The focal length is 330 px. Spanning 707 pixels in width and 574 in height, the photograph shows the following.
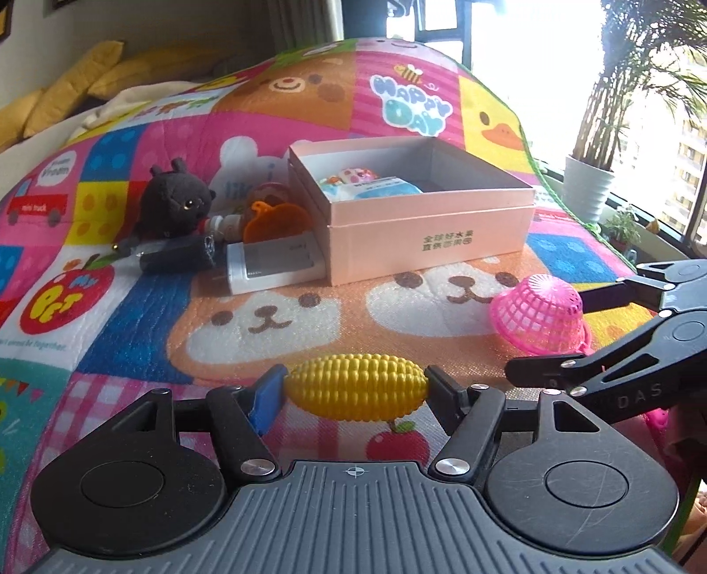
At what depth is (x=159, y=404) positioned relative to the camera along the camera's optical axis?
0.08m

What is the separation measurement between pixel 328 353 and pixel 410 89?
0.44 metres

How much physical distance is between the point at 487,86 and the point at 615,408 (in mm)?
619

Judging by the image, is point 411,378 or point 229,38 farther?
point 229,38

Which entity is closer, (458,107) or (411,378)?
(411,378)

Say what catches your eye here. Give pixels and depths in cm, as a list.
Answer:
- open pink box (424, 230): 24.5 cm
- potted plant (588, 186): 125.1 cm
- black plush toy (174, 201): 28.9 cm
- yellow toy corn cob (356, 387): 12.4 cm
- dark cylinder (176, 256): 26.4 cm

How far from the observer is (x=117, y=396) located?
15.8 cm

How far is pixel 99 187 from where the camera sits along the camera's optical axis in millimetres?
333

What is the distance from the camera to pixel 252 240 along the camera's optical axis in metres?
0.27

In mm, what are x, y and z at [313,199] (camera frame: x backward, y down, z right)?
(-257, -74, -32)

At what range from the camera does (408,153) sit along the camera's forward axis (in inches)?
15.76

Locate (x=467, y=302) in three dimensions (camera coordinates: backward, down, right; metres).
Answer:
(-0.235, 0.008, 0.085)

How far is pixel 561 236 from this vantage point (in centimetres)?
33.3

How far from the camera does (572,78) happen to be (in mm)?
1459

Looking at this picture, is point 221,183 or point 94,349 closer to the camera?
point 94,349

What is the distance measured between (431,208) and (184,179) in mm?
246

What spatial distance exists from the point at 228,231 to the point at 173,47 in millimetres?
906

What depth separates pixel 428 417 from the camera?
0.16 metres
